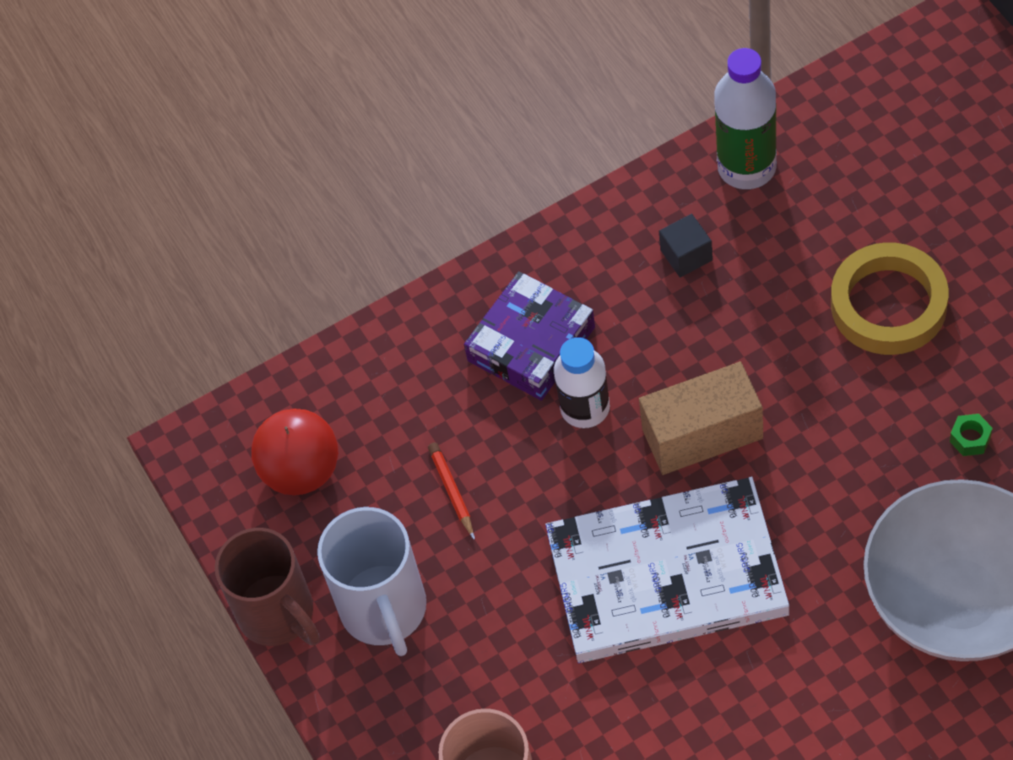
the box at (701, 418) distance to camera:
7.2 ft
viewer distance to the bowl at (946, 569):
7.1 ft
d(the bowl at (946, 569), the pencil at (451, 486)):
1.5 ft
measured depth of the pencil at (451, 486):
7.4 ft
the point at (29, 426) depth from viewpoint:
11.1 ft
